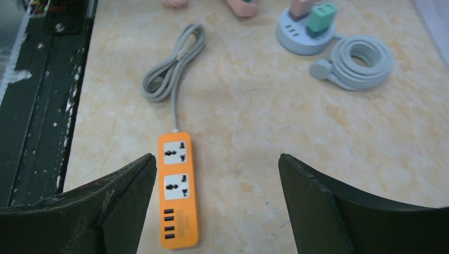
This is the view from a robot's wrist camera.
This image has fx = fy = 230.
Operator: Suppose the image is mirrored top-to-bottom; is the round white socket hub then positioned higher in it than the orange power strip?
1: yes 2: no
Robot: 2: no
Operator: Suppose a check flags an error unless the orange power strip sits right of the gripper from the camera's view. Would the check pass?
1: no 2: yes
Robot: 1: no
Operator: In a coordinate system for this image where y increases upward, would the orange power strip get a lower y value than the teal plug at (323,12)?
1: no 2: yes
Robot: 2: yes
Operator: To widen the gap between the orange power strip and the round white socket hub, which way in the picture should the orange power strip be slid, left or right?
1: right 2: left
Robot: 2: left
Operator: If a plan requires the round white socket hub to be right of the gripper in the camera view, is that requirement met?
1: yes 2: no
Robot: 1: yes
Operator: Which half of the photo should I crop off to keep the teal plug, left or right?
1: left 2: right
Robot: 1: left
